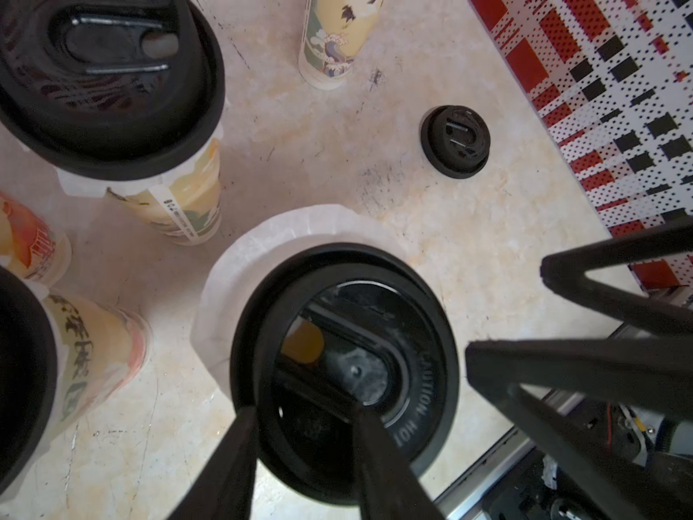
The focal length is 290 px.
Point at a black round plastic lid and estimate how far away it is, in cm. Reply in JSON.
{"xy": [343, 334], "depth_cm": 10.3}
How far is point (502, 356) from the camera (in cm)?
8.8
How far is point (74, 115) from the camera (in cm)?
9.9
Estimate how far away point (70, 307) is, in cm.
13.4
